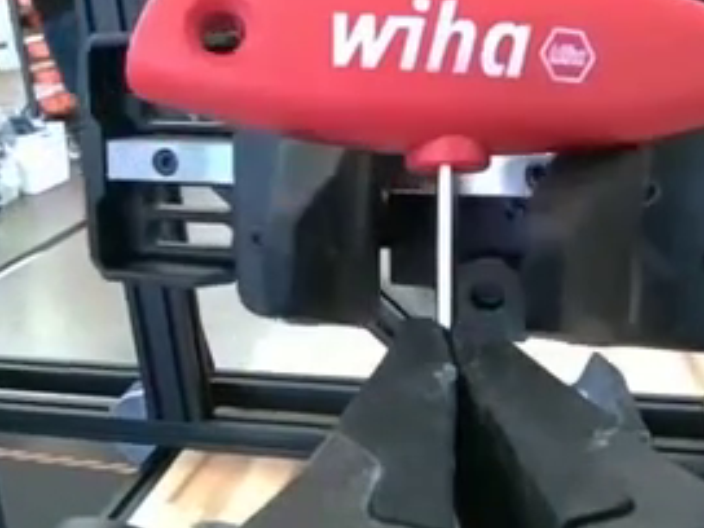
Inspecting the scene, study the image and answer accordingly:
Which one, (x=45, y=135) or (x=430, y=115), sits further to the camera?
(x=45, y=135)

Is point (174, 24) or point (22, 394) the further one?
point (22, 394)

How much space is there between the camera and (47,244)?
132.50 inches

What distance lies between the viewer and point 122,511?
505 mm

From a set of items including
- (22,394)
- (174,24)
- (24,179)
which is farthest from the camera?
(24,179)

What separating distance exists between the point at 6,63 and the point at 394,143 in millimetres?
4650

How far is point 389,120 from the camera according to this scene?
0.099 meters

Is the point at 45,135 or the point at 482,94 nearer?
the point at 482,94

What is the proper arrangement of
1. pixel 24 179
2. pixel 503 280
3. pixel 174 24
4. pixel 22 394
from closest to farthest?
pixel 174 24, pixel 503 280, pixel 22 394, pixel 24 179

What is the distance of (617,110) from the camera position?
10.2 cm

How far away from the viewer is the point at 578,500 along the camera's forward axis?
0.213 ft

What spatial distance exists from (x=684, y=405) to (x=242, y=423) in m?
0.280

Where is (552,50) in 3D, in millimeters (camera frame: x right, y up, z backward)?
(24, 25, -99)

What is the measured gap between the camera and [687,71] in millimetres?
103

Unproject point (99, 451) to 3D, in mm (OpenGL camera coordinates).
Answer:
(-174, -129, -586)

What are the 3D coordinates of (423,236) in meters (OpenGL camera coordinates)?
(0.015, 0.006, -0.175)

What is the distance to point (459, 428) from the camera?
8.9 centimetres

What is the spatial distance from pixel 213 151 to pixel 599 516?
13.7 centimetres

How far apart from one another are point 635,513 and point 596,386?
1.575ft

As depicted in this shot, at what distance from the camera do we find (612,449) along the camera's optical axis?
7.3 centimetres

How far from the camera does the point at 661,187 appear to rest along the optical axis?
14.7 centimetres

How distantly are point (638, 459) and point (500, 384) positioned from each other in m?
0.019

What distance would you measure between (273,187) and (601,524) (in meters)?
0.110
